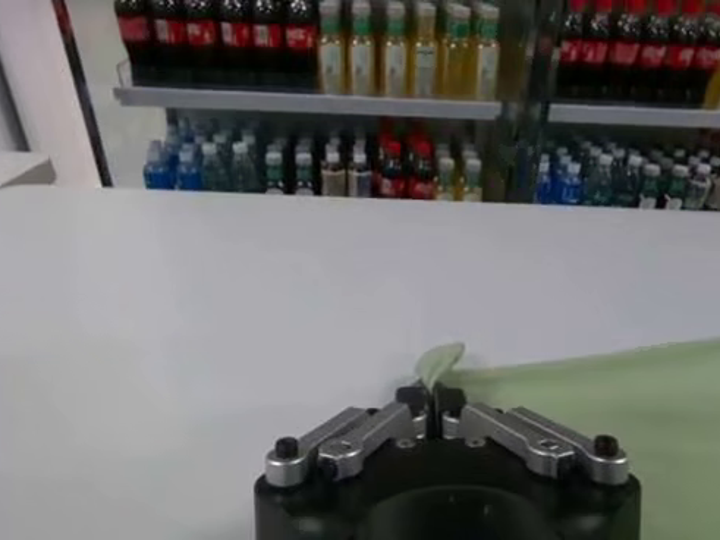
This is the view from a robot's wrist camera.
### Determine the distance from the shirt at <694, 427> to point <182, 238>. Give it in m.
0.334

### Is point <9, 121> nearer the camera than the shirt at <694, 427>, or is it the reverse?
shirt at <694, 427>

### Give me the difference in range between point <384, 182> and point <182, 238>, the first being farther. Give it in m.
0.890

